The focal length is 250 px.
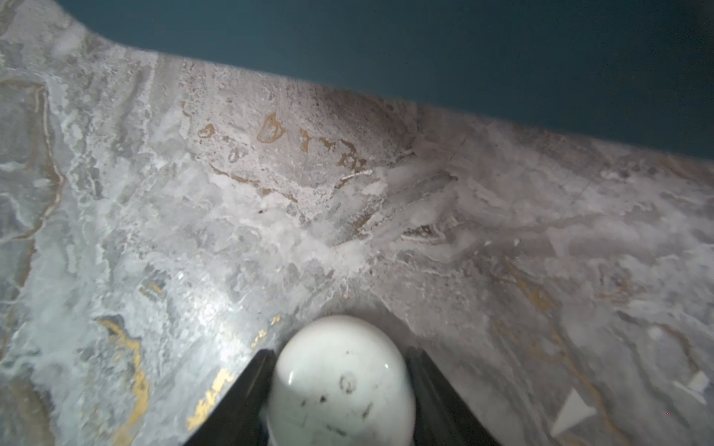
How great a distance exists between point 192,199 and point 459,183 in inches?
5.09

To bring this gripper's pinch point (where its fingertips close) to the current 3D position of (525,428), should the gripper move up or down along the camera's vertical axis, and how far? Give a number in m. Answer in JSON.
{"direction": "down", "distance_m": 0.023}

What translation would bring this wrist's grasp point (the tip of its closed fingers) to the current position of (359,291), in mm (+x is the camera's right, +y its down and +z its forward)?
(7, -22, 13)

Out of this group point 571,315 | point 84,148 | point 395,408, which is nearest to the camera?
point 395,408

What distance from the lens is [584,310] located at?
0.338ft

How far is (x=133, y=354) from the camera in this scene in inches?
4.14

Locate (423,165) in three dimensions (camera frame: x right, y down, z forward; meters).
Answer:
(0.039, -0.025, 0.122)

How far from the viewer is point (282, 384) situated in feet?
0.263

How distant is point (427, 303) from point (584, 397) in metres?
0.065

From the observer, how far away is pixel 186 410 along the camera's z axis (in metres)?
0.099

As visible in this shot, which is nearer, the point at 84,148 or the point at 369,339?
the point at 369,339

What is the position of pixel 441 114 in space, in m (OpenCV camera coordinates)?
(0.051, -0.051, 0.128)

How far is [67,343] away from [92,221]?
0.166 ft

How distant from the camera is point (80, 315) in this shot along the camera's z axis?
110mm

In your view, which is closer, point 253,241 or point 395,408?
point 395,408

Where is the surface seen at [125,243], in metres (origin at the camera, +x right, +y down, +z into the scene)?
(-0.102, 0.010, 0.117)

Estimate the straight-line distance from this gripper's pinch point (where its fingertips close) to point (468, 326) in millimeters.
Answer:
53

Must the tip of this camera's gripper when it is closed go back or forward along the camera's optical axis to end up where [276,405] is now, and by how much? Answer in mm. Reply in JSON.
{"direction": "back", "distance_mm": 17}

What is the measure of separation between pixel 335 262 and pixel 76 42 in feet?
0.652

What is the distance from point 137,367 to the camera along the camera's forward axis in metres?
0.104

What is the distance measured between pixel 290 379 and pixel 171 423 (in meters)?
0.061

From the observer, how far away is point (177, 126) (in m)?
0.132

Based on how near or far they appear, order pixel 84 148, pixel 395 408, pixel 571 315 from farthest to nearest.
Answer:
pixel 84 148 → pixel 571 315 → pixel 395 408

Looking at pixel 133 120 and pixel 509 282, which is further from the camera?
pixel 133 120

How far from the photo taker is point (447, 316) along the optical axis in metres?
0.104

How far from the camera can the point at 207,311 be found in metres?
0.109

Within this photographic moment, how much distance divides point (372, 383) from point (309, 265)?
0.050 meters
